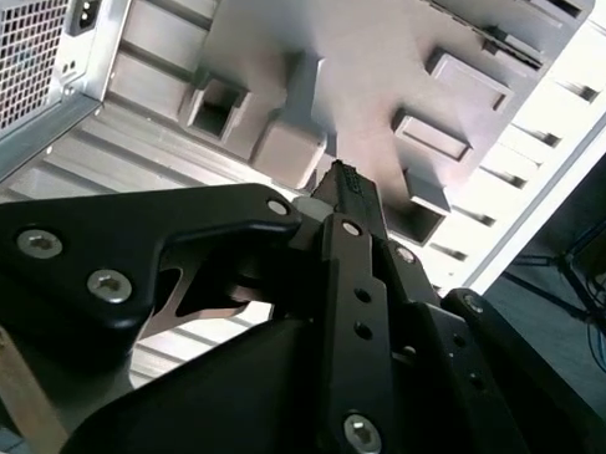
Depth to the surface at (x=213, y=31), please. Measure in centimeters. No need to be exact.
33cm.
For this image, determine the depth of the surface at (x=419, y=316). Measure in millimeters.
101mm.
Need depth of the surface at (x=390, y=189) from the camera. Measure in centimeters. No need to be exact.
39cm.
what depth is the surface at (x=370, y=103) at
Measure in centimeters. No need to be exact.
35cm.
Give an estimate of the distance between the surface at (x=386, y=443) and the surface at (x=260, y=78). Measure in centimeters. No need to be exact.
31cm.
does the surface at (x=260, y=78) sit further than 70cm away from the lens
No.
